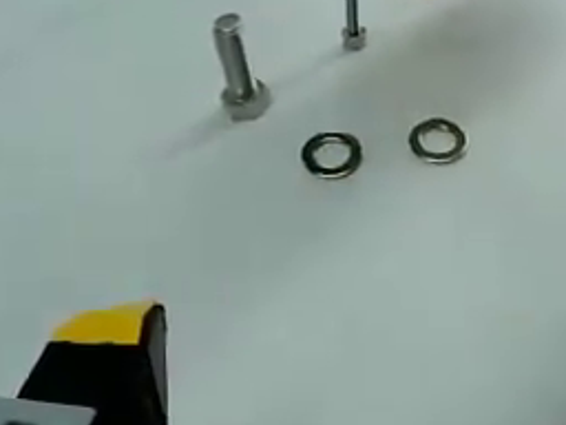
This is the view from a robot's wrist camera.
**Question:** Out of point (405, 364) and point (184, 189), which one is the farther away?
**Answer:** point (184, 189)

**Question:** What's the z-distance of the bolts at pixel (235, 67) from the camera (millimetres)?
**Answer:** ~270 millimeters

**Question:** What's the depth of point (268, 175) in this frame (millimetres)?
**Answer:** ~266 millimeters

